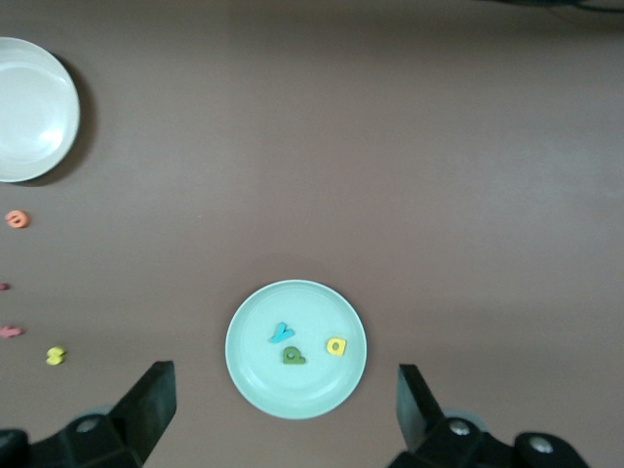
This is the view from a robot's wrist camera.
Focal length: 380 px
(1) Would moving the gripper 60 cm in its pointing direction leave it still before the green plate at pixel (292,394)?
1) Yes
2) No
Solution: 2)
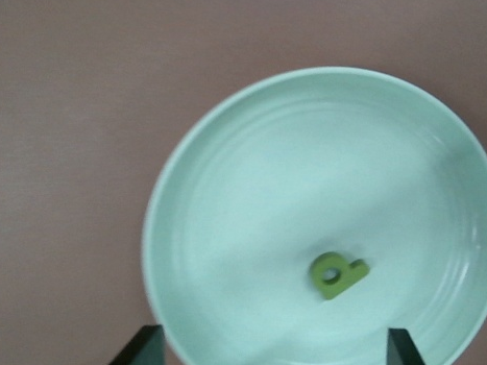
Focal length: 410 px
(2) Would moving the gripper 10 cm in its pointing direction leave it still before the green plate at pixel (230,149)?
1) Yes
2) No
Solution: 2)
